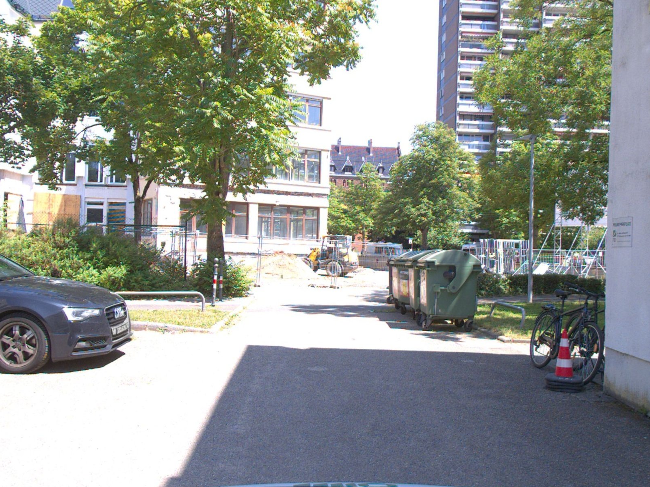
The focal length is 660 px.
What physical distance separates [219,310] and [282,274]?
23.5 meters

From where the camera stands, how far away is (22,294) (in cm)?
715

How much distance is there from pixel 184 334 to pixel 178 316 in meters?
1.92

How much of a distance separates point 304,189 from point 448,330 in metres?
37.8

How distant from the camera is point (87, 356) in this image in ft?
23.4

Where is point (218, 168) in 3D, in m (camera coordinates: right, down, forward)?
(-3.12, -2.10, 19.10)

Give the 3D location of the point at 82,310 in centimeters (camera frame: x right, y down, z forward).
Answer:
(-271, 71, 727)

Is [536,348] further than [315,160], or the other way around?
[315,160]

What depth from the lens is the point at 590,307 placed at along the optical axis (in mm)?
7693

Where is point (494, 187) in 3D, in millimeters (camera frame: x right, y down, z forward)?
(5857, -1863, 22866)

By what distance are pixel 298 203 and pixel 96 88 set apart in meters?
32.4

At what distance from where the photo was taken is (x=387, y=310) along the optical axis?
16507mm

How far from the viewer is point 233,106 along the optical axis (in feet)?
52.7

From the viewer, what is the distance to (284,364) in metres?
8.24

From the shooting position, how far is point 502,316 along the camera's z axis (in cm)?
1373

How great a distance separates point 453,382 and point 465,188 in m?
54.7

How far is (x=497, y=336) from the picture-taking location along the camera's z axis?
1135 cm

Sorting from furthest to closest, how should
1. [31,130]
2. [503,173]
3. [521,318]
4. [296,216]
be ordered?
[296,216], [503,173], [31,130], [521,318]

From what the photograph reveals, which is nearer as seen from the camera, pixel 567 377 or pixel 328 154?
pixel 567 377

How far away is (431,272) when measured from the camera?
39.8 ft

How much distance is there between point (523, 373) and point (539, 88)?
13.9 m

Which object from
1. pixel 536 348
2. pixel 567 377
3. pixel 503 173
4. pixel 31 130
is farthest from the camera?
pixel 503 173

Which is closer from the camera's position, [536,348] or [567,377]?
[567,377]
